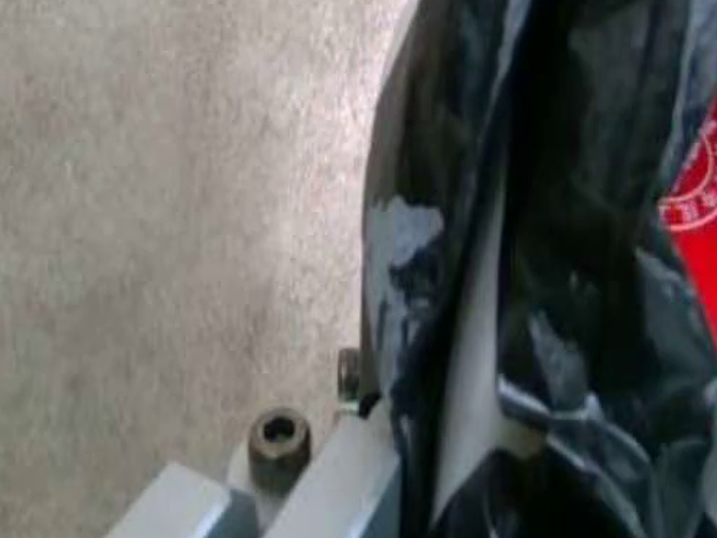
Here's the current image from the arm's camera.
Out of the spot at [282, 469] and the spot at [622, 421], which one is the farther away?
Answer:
spot at [282, 469]
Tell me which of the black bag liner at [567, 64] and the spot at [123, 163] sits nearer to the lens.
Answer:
black bag liner at [567, 64]
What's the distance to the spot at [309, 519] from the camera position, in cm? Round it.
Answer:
9
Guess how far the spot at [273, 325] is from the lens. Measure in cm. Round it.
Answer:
44
